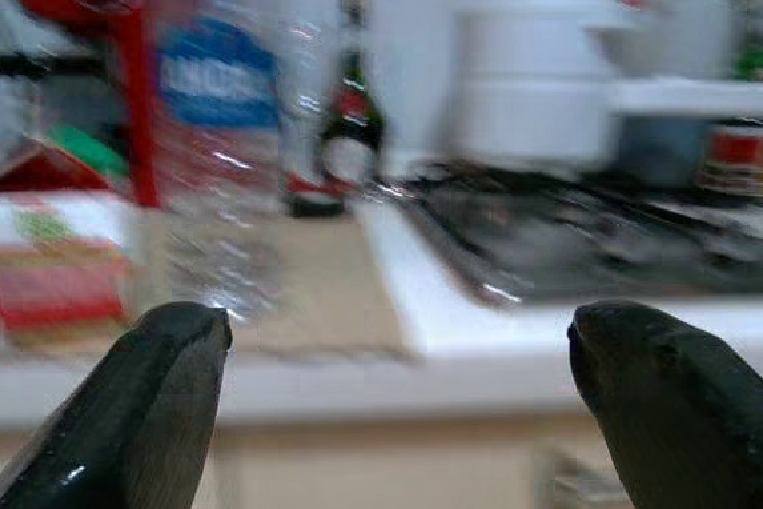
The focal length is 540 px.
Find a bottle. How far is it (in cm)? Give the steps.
Location: (217, 155)
Edges: (155, 144), (278, 144)
Apparent span = 278 - 155 = 123 px
Real span ≈ 6.9 cm
Distance from the camera = focal length × real span / apparent span = 540 × 6.9 / 123 = 30.3 cm
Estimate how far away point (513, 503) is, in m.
0.356
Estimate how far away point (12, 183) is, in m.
0.260
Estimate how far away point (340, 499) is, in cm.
34.6
